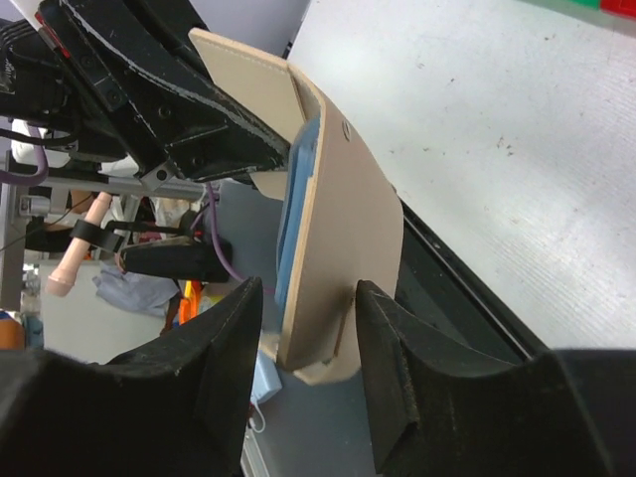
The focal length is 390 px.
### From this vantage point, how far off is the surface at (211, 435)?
Around 71 mm

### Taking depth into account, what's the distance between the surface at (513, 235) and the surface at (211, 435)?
Around 376 mm

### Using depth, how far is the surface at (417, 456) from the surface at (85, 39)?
Around 211 mm

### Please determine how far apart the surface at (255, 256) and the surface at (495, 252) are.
Around 452 mm

